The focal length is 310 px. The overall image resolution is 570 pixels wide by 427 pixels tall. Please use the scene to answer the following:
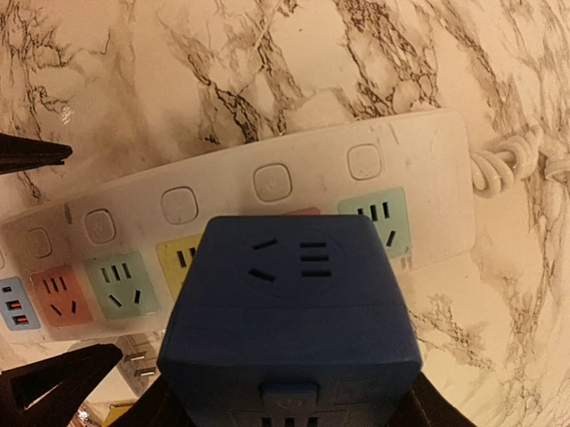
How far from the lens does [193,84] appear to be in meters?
0.15

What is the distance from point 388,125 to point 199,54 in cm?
10.2

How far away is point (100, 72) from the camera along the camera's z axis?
140mm

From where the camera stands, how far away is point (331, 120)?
15.6cm

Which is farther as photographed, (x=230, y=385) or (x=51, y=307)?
(x=51, y=307)

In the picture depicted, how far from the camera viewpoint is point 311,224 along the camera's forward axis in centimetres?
9.7

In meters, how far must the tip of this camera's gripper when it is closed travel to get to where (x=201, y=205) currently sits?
0.07

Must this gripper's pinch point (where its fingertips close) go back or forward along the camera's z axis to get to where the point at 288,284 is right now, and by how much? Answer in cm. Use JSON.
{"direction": "back", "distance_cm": 1.9}

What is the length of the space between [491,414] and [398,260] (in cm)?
27.0

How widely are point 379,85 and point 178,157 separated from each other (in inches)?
4.56

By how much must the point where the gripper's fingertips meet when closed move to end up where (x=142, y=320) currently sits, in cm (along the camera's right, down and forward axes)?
(-6.9, 0.3, 4.5)

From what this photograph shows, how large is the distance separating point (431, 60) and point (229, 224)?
153 millimetres

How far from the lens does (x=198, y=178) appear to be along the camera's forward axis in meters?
0.13

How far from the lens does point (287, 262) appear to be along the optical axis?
0.08m

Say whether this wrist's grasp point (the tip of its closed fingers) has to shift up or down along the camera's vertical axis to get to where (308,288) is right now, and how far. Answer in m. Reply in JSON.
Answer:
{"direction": "up", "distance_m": 0.033}

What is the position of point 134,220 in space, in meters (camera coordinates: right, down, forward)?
(-0.064, 0.004, 0.128)

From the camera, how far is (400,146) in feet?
0.43

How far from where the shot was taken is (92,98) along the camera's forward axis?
143 millimetres

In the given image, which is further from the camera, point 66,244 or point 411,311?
point 411,311

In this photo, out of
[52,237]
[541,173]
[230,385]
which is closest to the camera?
[230,385]

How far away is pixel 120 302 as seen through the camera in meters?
0.14

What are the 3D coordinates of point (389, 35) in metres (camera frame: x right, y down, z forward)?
(0.064, -0.101, 0.149)

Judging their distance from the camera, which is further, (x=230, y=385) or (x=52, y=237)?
(x=52, y=237)

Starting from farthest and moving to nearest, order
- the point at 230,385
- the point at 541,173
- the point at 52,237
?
the point at 541,173 → the point at 52,237 → the point at 230,385

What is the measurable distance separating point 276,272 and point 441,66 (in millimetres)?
162

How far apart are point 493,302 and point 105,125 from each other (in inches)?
11.38

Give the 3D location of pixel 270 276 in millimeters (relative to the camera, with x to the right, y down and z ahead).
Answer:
(-2, 16, 77)
